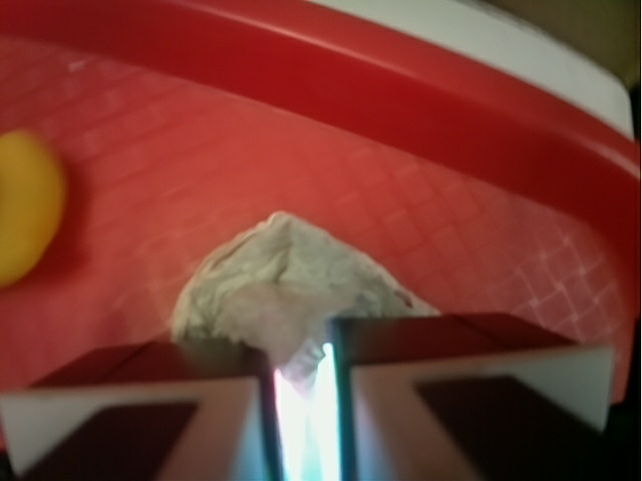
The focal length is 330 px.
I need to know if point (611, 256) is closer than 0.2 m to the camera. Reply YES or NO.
YES.
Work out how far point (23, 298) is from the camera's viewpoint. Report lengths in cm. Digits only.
6.8
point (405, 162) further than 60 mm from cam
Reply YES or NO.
YES.
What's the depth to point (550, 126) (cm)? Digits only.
6.8
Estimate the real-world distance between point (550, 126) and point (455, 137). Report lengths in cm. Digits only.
2.0
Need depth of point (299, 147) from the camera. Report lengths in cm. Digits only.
8.0
